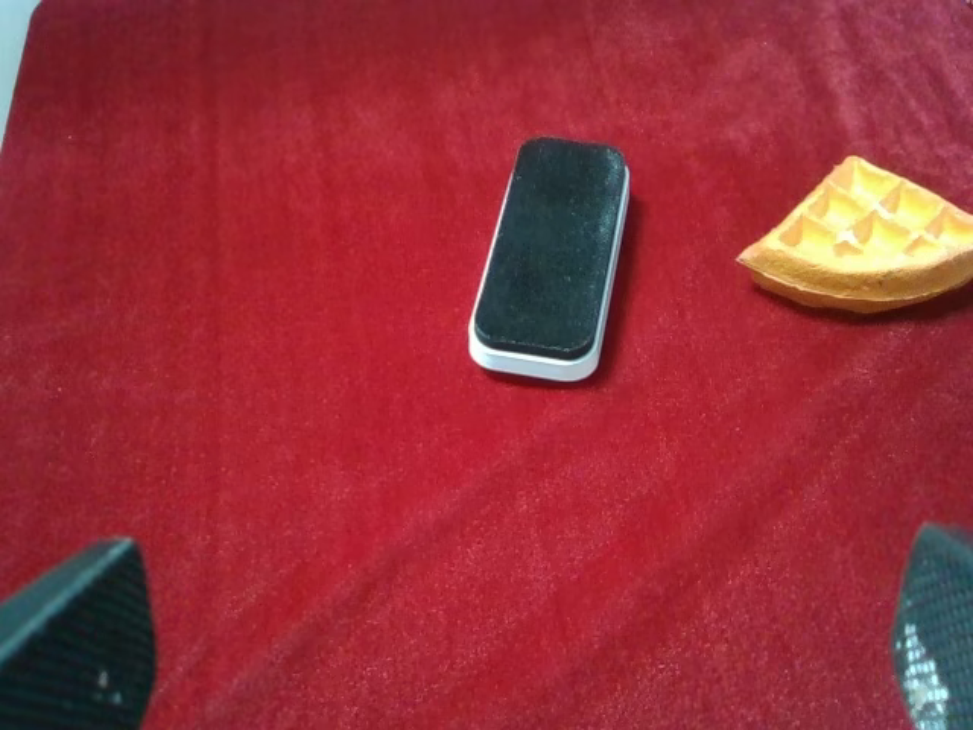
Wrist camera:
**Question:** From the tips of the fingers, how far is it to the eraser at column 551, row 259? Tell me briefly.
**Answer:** My estimate: 310 mm.

